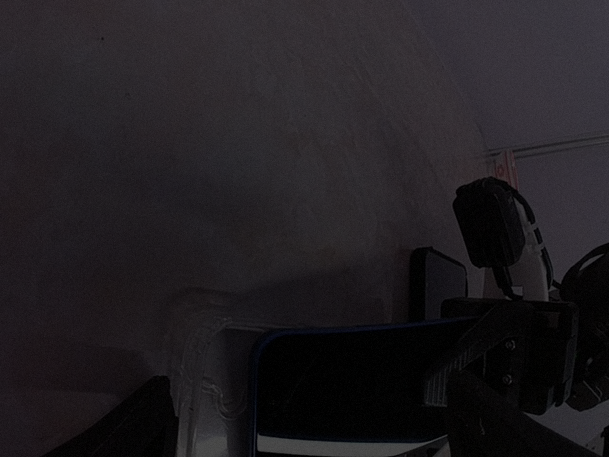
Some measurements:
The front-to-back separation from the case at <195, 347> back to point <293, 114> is 0.055 metres.
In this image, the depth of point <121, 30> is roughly 0.094 metres.
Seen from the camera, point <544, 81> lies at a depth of 0.500 metres.
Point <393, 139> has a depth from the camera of 0.256 metres.
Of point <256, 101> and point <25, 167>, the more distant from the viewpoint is point <256, 101>.
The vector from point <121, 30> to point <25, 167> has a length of 0.060 metres.
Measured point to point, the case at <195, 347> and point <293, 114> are 0.118 metres apart.
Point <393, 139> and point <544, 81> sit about 0.518 metres from each other.
